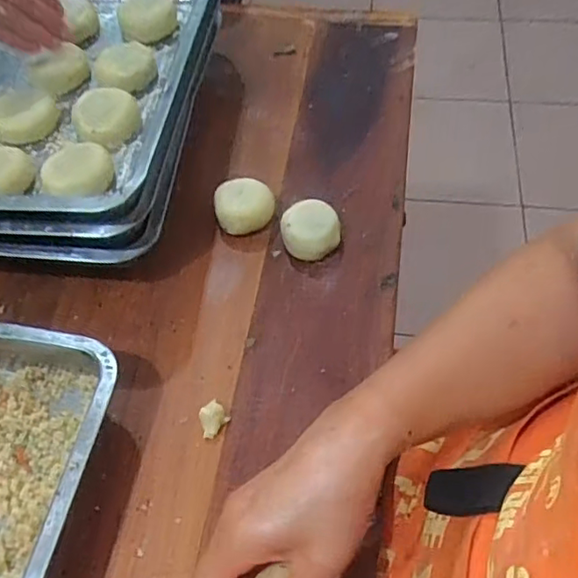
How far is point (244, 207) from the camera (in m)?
0.53
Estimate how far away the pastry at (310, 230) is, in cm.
52.6
